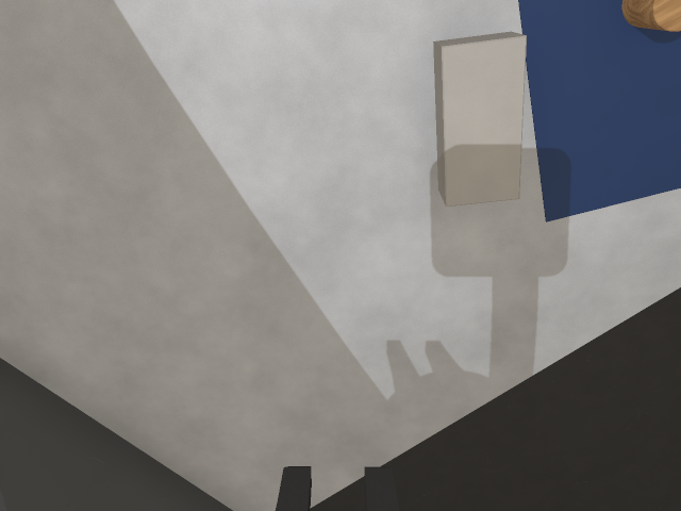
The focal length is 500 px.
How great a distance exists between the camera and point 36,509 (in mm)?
385

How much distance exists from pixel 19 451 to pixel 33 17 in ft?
1.061

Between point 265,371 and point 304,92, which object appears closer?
point 304,92

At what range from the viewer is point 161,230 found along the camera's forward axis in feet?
1.235

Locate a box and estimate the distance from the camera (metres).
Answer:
(479, 117), 0.301 metres

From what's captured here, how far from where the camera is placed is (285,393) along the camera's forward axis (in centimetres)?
44.9

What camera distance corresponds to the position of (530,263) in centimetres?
38.4

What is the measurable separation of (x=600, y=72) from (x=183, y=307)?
0.344 metres

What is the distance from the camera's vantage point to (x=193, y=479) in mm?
505

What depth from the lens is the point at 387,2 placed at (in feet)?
0.994

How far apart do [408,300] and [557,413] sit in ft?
4.812

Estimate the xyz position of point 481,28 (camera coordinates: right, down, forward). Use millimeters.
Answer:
(86, -139, 309)

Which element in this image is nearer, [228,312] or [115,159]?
[115,159]

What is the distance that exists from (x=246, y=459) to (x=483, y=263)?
297 mm

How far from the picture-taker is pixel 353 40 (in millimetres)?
313

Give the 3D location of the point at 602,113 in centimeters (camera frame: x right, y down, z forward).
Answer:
(17.2, -9.3, 33.0)

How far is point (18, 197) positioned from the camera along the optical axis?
1.201ft

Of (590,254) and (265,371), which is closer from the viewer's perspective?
(590,254)
